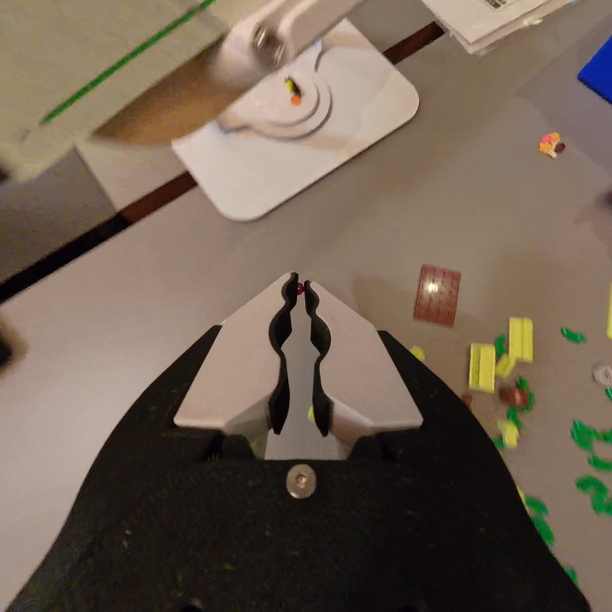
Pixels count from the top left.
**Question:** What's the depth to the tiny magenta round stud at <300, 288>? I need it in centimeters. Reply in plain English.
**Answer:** The distance from the camera to the tiny magenta round stud at <300, 288> is 12.2 cm.

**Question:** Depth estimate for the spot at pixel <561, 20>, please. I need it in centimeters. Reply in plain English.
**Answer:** The spot at pixel <561, 20> has a depth from the camera of 27.4 cm.

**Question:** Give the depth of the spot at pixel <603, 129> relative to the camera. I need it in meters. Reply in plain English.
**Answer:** The spot at pixel <603, 129> is at a depth of 0.248 m.

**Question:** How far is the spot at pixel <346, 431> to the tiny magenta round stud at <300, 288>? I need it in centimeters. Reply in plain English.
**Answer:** Straight-line distance, the spot at pixel <346, 431> to the tiny magenta round stud at <300, 288>: 6.8 cm.

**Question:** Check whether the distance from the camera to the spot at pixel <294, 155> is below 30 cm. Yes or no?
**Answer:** Yes

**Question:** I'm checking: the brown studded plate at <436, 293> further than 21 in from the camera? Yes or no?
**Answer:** No

